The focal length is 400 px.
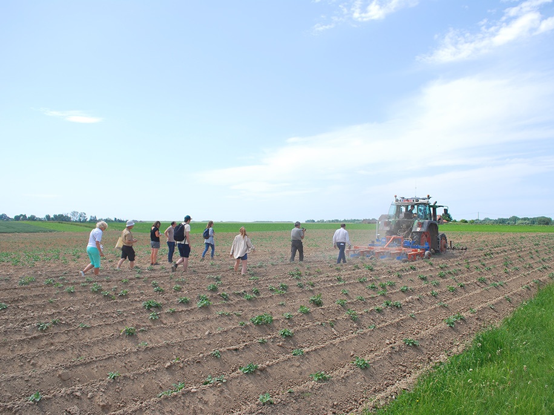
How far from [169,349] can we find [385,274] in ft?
26.9

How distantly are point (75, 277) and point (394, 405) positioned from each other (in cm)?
970

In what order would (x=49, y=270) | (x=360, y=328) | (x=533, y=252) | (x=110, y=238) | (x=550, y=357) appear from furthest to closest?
(x=110, y=238) > (x=533, y=252) > (x=49, y=270) > (x=360, y=328) > (x=550, y=357)

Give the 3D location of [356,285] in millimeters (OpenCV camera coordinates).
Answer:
(2164, 2125, 10859)

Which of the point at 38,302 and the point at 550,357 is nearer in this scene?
the point at 550,357

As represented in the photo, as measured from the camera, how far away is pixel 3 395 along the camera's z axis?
485cm

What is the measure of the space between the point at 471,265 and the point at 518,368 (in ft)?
34.5

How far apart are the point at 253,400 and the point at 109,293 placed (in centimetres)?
527

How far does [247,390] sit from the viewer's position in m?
5.26

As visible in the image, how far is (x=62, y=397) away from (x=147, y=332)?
2026 millimetres

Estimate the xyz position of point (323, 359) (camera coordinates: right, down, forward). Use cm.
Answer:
(73, 237, 622)

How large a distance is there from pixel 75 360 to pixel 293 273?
24.0 feet

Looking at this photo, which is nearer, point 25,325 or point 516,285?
point 25,325

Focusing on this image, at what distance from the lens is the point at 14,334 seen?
21.5ft

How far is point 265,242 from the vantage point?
1284 inches

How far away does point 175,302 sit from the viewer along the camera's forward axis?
8.53 m

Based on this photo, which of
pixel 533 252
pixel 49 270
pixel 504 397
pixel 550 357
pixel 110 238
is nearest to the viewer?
pixel 504 397

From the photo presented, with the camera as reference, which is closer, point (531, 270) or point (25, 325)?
point (25, 325)

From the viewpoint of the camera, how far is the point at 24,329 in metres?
6.70

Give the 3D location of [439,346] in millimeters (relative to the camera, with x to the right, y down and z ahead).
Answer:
(2890, 2476, 7061)

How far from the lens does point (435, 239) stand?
696 inches

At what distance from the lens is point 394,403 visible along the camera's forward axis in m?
5.01

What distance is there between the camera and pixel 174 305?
8.38 meters
